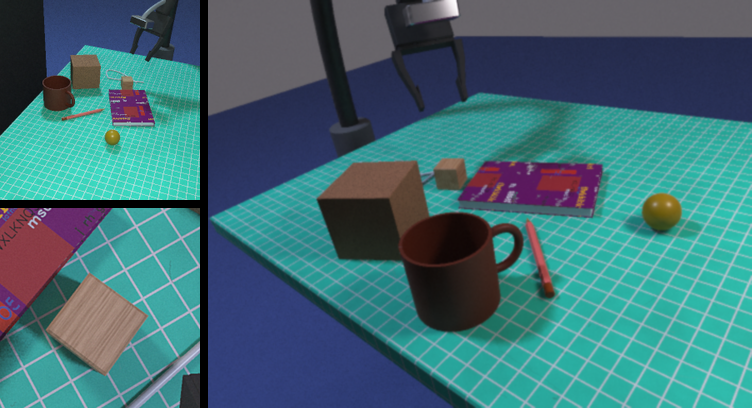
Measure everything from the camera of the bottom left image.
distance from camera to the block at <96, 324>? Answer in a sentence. The block at <96, 324> is at a depth of 19.4 centimetres.
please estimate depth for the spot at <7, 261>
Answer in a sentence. The spot at <7, 261> appears at a camera distance of 21.6 centimetres.
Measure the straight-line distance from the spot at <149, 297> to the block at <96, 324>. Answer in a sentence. The block at <96, 324> lies at a distance from the spot at <149, 297> of about 5.5 centimetres.
